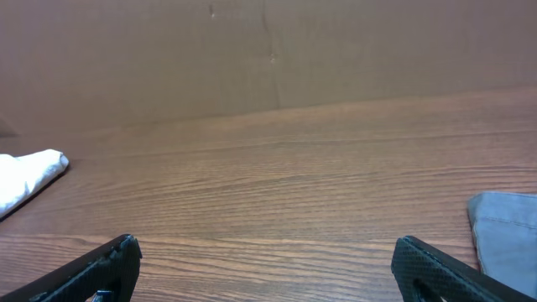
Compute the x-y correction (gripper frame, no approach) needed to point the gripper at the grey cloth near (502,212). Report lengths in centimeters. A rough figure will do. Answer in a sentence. The sideways and vertical offset from the gripper's axis to the grey cloth near (502,212) is 23 centimeters to the right and 9 centimeters down.
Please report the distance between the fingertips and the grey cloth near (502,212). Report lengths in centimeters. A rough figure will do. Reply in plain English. Straight-line range from the fingertips to the grey cloth near (502,212): 29 centimeters.
